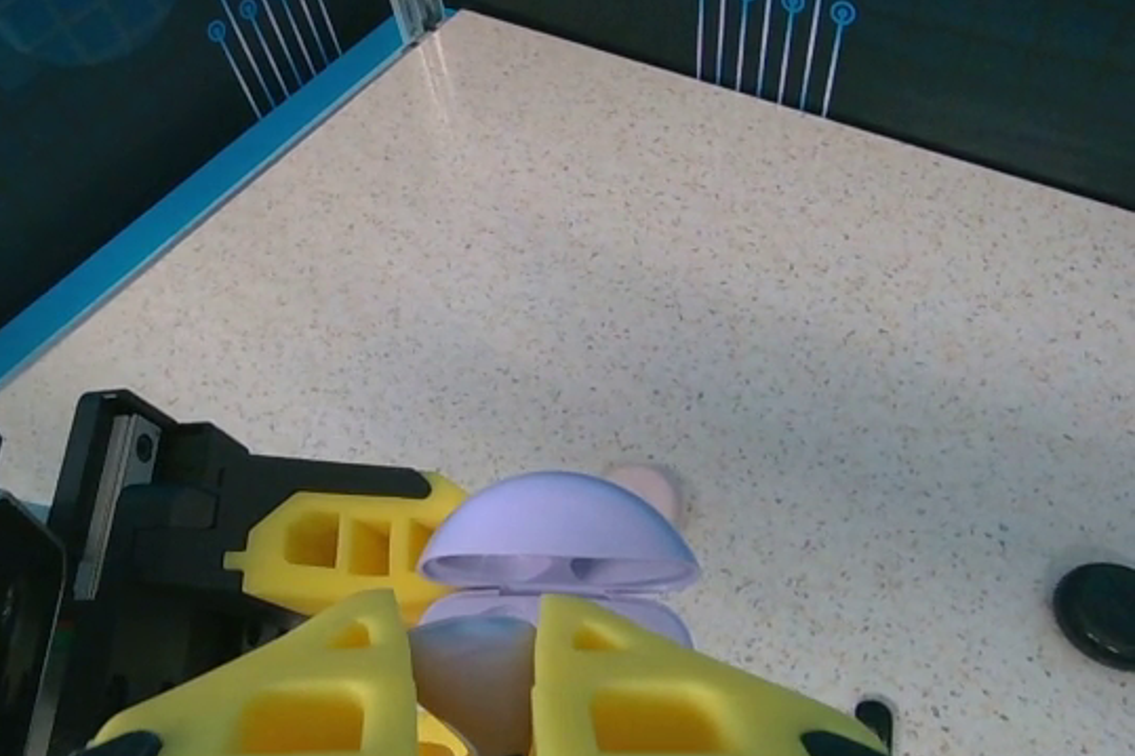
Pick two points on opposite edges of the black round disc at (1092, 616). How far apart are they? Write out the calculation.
Physical size: about 4.4 cm
Edge pixels: (1092, 563), (1092, 660)
Apparent size = 660 - 563 = 97 px
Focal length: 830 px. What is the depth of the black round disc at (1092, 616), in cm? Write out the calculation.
Depth = focal length * physical size / apparent size = 830 * 4.4 / 97 = 37.6 cm
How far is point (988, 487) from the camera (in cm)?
43.8
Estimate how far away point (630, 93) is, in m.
0.694
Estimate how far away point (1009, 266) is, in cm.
51.9
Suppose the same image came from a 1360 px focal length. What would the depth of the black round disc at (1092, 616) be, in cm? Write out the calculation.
Depth = focal length * physical size / apparent size = 1360 * 4.4 / 97 = 61.7 cm
